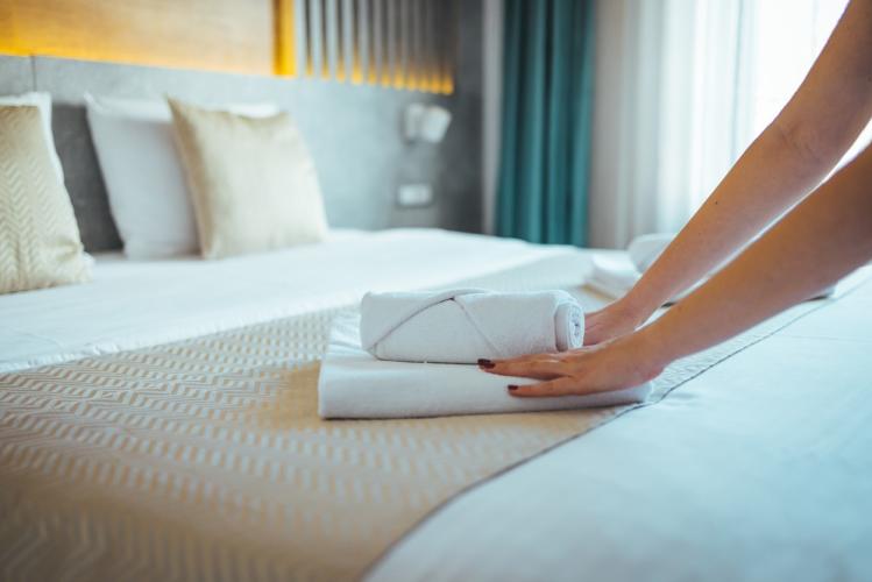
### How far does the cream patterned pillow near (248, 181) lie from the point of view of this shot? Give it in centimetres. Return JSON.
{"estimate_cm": 284.0}

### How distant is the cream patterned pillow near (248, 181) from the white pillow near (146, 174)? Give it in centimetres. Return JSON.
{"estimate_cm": 25.2}

